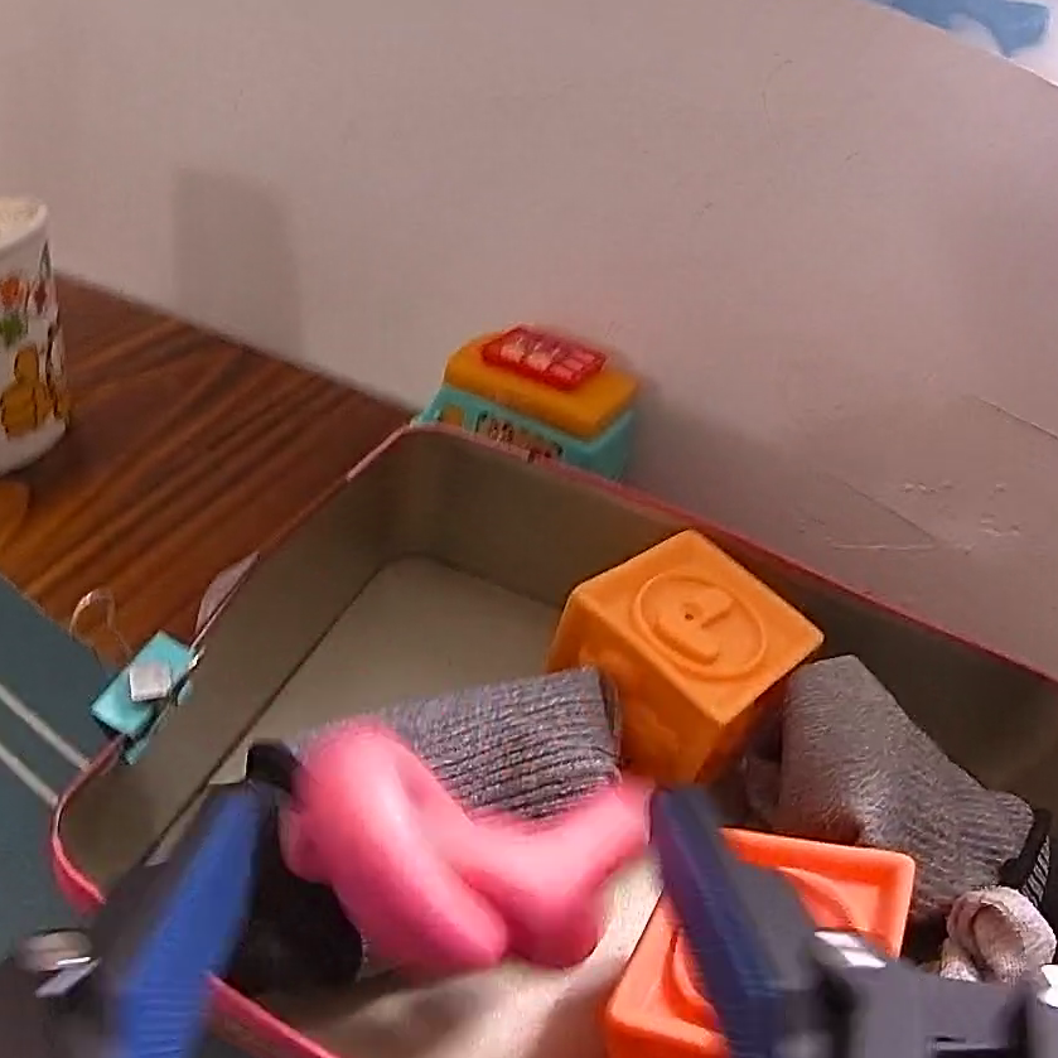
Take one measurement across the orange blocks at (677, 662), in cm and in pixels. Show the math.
Real span ≈ 5.7 cm
Opposite edges: (578, 585), (755, 723)
Apparent span = √((755 - 578)² + (723 - 585)²) = 224 px
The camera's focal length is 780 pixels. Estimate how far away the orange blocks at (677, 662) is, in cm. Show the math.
Depth = focal length × real span / apparent span = 780 × 5.7 / 224 = 19.8 cm
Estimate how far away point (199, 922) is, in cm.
8.7
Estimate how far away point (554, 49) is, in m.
0.225
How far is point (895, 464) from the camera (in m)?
0.246
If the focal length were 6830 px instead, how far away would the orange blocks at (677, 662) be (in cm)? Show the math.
Depth = focal length × real span / apparent span = 6830 × 5.7 / 224 = 173.8 cm
